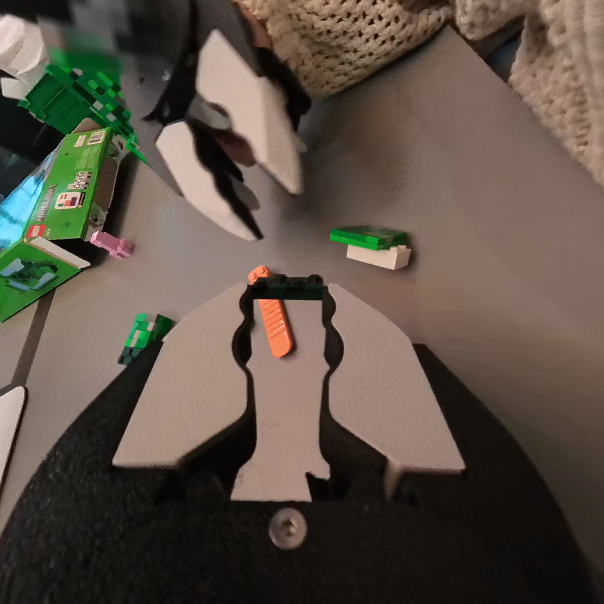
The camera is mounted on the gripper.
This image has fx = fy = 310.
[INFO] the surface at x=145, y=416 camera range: 6.9 centimetres
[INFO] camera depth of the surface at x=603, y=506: 11.4 centimetres
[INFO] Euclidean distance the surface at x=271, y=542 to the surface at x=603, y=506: 13.2 centimetres
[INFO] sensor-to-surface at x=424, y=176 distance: 20.7 centimetres
